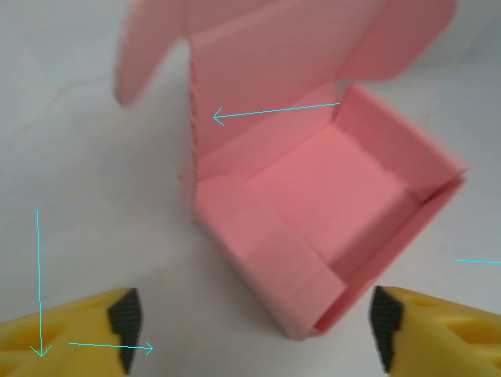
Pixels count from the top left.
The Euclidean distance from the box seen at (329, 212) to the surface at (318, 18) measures 0.126 metres.
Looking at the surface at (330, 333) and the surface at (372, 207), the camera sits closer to the surface at (330, 333).
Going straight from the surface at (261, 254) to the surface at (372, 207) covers 0.107 metres.
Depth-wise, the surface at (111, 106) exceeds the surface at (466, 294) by 0.051 metres.
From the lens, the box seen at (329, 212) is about 0.222 metres away.
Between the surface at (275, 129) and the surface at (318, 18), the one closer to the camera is the surface at (318, 18).
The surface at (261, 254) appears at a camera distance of 0.165 metres.
